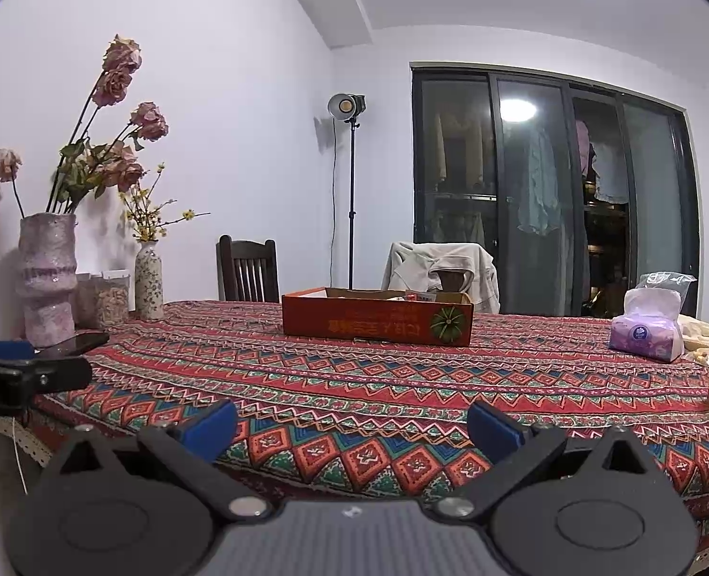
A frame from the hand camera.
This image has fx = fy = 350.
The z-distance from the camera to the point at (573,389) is 0.33 metres.
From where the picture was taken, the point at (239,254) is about 1.30 metres away.
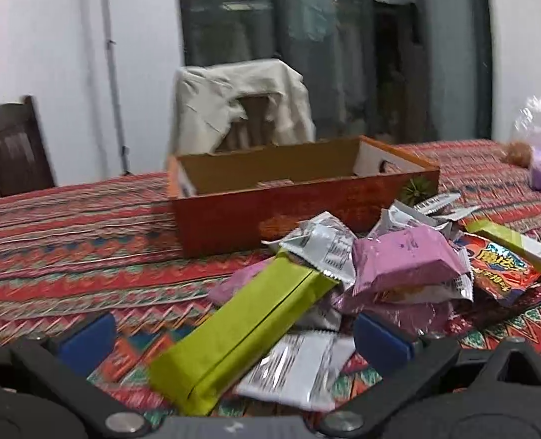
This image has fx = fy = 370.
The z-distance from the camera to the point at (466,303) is 0.29 metres.
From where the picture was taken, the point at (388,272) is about 0.25 metres away.
